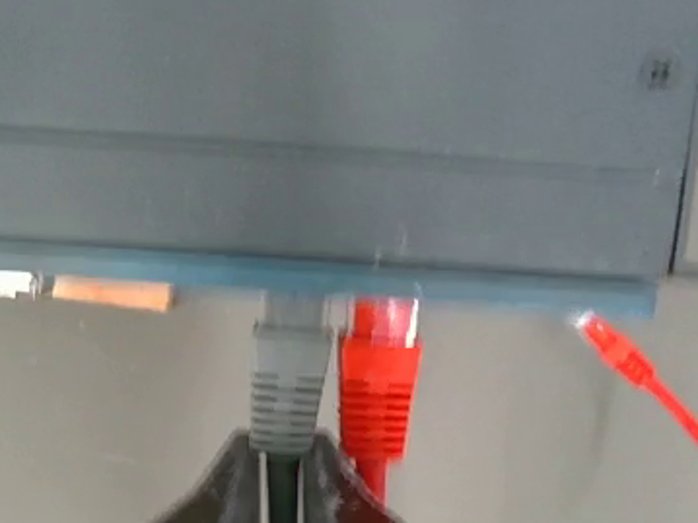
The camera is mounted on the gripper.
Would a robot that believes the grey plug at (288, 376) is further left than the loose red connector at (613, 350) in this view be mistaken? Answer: no
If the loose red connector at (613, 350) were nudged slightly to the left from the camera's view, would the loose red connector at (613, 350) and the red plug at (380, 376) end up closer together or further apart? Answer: closer together
